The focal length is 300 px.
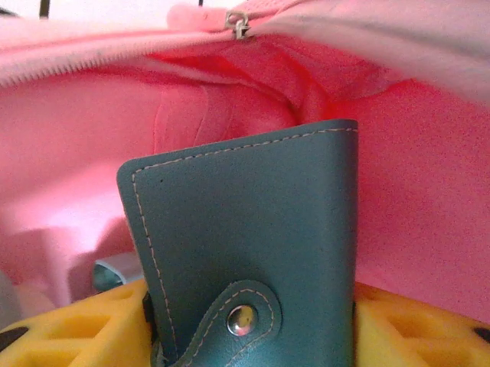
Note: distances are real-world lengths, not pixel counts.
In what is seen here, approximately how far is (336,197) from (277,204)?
0.013 meters

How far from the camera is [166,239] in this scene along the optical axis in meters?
0.068

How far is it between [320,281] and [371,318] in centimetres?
1.5

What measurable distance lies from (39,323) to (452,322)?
0.090m

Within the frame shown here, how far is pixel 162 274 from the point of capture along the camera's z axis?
0.068 m

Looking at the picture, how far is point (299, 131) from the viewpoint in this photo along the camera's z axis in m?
0.064

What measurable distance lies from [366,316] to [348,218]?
0.079ft

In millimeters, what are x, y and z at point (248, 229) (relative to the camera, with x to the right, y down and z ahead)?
(1, 10, 67)

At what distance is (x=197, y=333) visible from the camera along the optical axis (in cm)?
6.7

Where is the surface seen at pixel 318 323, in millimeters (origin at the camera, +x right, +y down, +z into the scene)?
(16, 30, 66)

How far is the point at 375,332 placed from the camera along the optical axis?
6.4cm

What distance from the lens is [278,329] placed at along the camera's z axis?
0.066m

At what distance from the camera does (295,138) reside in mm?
64

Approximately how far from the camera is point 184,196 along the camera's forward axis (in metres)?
0.068

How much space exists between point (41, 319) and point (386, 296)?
0.270ft

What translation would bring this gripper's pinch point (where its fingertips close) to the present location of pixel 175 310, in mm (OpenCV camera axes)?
(-17, -6, -25)

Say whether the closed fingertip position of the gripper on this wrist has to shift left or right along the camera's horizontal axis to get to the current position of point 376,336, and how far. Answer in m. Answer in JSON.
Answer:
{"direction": "right", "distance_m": 0.027}

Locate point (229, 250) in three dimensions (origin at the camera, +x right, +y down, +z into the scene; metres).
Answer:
(-0.003, 0.015, 0.068)

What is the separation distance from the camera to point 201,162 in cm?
6.7

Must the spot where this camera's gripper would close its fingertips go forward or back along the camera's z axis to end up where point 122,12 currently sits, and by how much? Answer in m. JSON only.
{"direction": "forward", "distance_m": 0.090}

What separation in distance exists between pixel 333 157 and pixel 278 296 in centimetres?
3.3

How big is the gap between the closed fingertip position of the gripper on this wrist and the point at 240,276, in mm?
29
